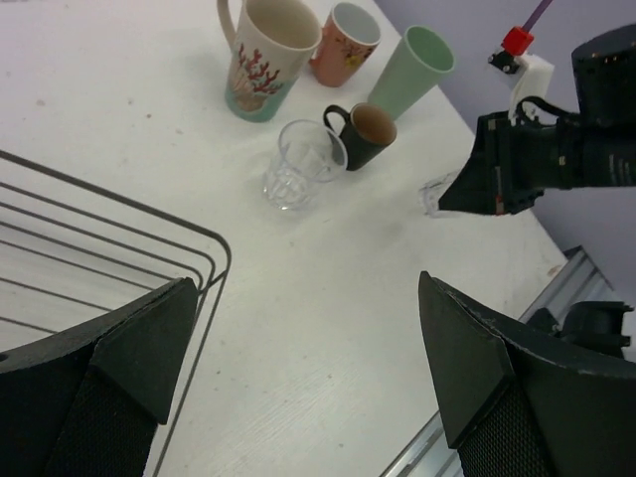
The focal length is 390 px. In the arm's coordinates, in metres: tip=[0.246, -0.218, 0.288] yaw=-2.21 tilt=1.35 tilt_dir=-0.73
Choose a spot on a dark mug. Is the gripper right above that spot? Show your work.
Dark mug: at (370, 131)
Spot straight below the gripper: (204, 390)
Error right in the image: about 0.168 m
Error up in the image: about 0.337 m
Image right, in the arm's axes = (cos(yaw), sin(yaw)) = (cos(-2.21), sin(-2.21)) = (-0.597, -0.803)
Image up, in the arm's axes = (-sin(yaw), cos(yaw)) = (0.803, -0.597)
Move = error right * image right + error up * image up = 0.168 * (-0.597, -0.803) + 0.337 * (0.803, -0.597) = (0.170, -0.336) m
Target = tip + move = (0.246, -0.218) + (0.170, -0.336) = (0.416, -0.554) m
Distance to move = sqrt(0.170^2 + (-0.336)^2) = 0.377 m
Lined up (within 0.02 m)? 0.377 >= 0.02, so no
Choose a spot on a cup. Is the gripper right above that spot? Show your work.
Cup: at (285, 24)
Spot straight below the gripper: (204, 390)
Error right in the image: about 0.023 m
Error up in the image: about 0.401 m
Image right, in the arm's axes = (cos(yaw), sin(yaw)) = (cos(-2.21), sin(-2.21)) = (-0.597, -0.803)
Image up, in the arm's axes = (-sin(yaw), cos(yaw)) = (0.803, -0.597)
Move = error right * image right + error up * image up = 0.023 * (-0.597, -0.803) + 0.401 * (0.803, -0.597) = (0.308, -0.258) m
Target = tip + move = (0.246, -0.218) + (0.308, -0.258) = (0.554, -0.476) m
Distance to move = sqrt(0.308^2 + (-0.258)^2) = 0.402 m
Lined up (within 0.02 m)? 0.402 >= 0.02, so no
